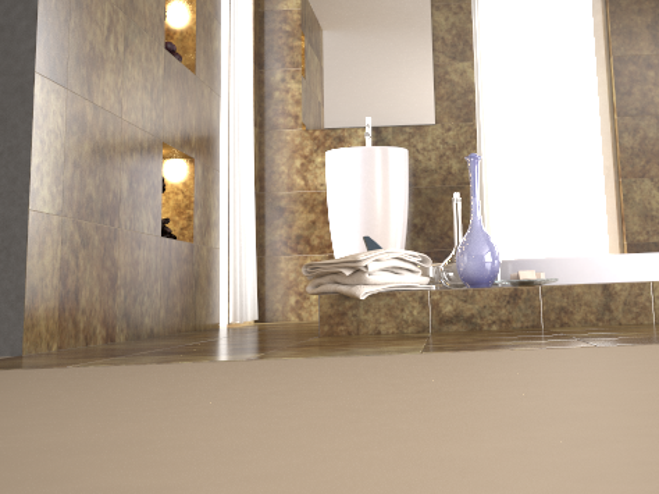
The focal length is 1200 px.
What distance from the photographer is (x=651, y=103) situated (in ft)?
22.3

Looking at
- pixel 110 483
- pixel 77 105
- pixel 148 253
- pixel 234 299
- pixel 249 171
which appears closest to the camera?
pixel 110 483

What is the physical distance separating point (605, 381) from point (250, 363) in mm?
941

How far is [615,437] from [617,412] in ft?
0.60

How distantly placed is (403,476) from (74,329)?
2928 mm

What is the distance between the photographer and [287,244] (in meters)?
6.98

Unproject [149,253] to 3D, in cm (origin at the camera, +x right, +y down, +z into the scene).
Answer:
(-64, 1, 445)

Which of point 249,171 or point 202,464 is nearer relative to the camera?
point 202,464

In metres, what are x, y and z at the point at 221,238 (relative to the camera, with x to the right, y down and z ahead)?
(-0.58, -0.06, 6.78)

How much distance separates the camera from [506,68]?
685 centimetres

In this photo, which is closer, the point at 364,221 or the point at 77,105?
the point at 77,105

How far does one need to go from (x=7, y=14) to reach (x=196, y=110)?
2064 millimetres

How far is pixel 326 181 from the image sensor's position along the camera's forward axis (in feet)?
22.9

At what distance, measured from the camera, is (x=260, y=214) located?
700cm

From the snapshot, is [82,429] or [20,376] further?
[20,376]

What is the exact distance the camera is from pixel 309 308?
274 inches

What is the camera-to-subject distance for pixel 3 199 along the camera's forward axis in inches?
126

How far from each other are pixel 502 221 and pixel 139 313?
9.80 ft

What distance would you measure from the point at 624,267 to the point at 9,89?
1.90 meters

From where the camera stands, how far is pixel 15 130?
320 cm

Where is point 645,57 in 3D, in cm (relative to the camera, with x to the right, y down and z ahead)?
(184, -108, 682)

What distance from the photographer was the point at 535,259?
3855 millimetres

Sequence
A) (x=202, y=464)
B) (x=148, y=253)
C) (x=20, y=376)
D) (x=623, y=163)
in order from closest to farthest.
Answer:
(x=202, y=464), (x=20, y=376), (x=148, y=253), (x=623, y=163)
